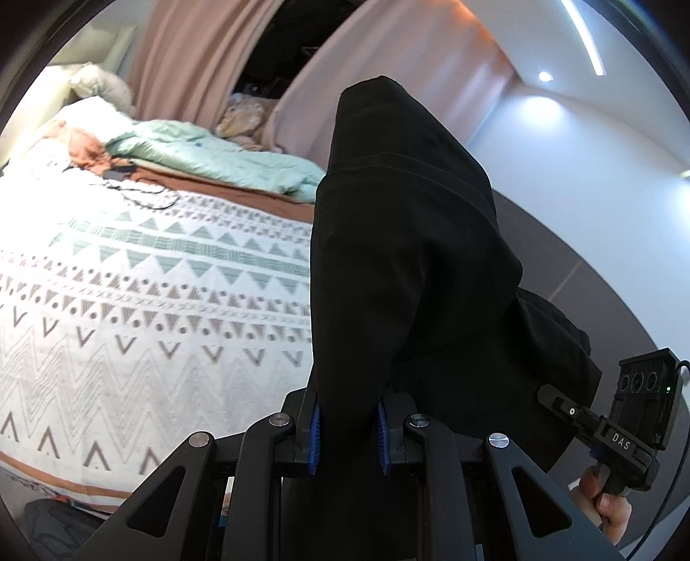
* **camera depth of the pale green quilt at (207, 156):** 1028 mm
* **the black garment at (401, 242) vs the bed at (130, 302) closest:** the black garment
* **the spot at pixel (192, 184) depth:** 841 mm
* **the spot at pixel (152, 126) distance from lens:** 844 mm
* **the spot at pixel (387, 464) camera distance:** 63 mm
